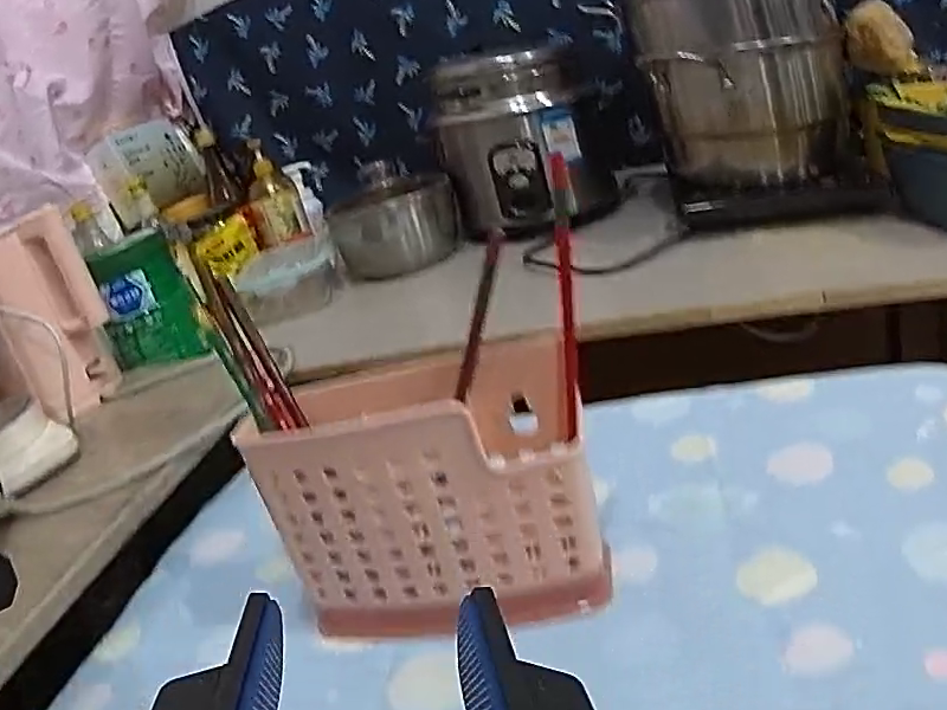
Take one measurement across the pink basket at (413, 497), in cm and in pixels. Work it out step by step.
True size ≈ 15.7 cm
Edge pixels: (390, 369), (452, 630)
Size in pixels = √((452 − 390)² + (630 − 369)²) = 268 px
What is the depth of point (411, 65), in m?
1.148
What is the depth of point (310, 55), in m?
1.193
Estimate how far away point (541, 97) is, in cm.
87.1
